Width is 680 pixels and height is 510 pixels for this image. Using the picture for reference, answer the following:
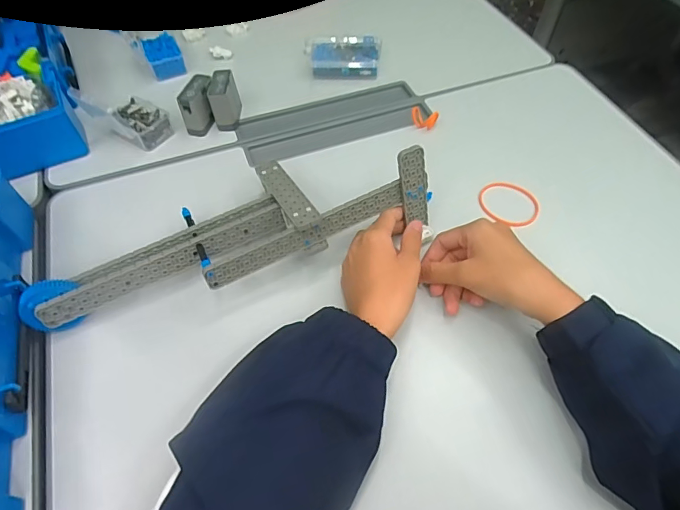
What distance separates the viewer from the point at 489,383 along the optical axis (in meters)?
0.375

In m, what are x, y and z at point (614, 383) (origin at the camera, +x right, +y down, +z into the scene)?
(0.189, 0.089, 0.303)

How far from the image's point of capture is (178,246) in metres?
0.405

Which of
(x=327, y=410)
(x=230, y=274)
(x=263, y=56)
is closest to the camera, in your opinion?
(x=327, y=410)

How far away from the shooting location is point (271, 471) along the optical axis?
28.2 centimetres

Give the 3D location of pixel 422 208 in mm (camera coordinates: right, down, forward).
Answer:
(82, -46, 439)

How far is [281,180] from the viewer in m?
0.441

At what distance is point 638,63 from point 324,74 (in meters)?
1.380

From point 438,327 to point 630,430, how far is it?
159mm

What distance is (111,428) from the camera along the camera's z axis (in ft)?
1.193

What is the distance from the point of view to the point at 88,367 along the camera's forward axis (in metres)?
0.386

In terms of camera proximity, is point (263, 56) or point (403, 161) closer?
point (403, 161)

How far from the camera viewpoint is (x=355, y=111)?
57.0 cm

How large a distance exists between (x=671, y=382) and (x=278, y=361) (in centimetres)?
27.2

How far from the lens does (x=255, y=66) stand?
24.87 inches

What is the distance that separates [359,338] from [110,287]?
229 mm

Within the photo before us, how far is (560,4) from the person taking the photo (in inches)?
41.39

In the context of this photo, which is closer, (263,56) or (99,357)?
(99,357)

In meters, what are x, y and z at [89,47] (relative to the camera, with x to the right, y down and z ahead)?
(-0.364, -0.301, 0.639)

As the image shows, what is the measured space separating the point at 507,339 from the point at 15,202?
49.7 centimetres

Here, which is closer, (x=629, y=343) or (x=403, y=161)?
(x=629, y=343)

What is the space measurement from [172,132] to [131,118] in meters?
0.049

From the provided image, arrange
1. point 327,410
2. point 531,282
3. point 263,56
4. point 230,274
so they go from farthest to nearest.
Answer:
point 263,56, point 230,274, point 531,282, point 327,410
